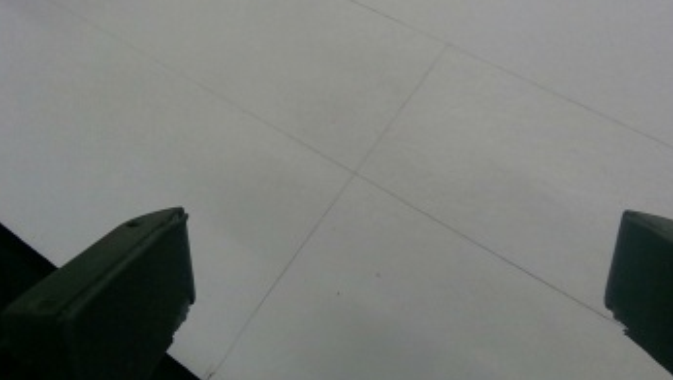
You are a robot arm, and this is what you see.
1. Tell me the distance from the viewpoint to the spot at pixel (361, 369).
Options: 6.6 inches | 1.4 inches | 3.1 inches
6.6 inches
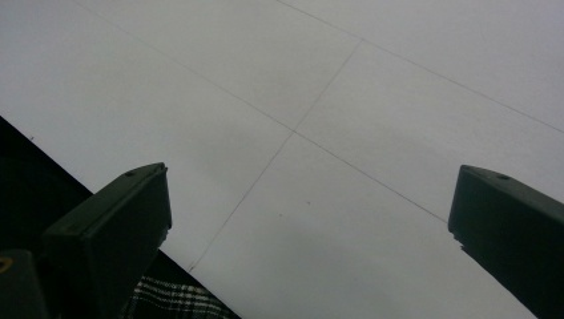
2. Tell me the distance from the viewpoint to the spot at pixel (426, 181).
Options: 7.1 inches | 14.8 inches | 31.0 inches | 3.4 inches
7.1 inches
